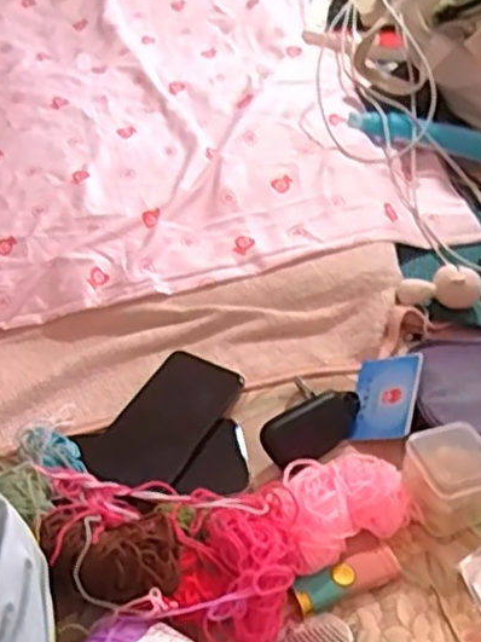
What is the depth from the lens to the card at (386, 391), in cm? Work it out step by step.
Edge pixels: (386, 358), (386, 440)
Physical span parallel to the image plane ≈ 6.9 cm
Span in pixels = 440 - 358 = 82 px
Focal length ≈ 770 px
Depth = focal length · physical span / span in pixels = 770 · 6.9 / 82 = 64.8 cm
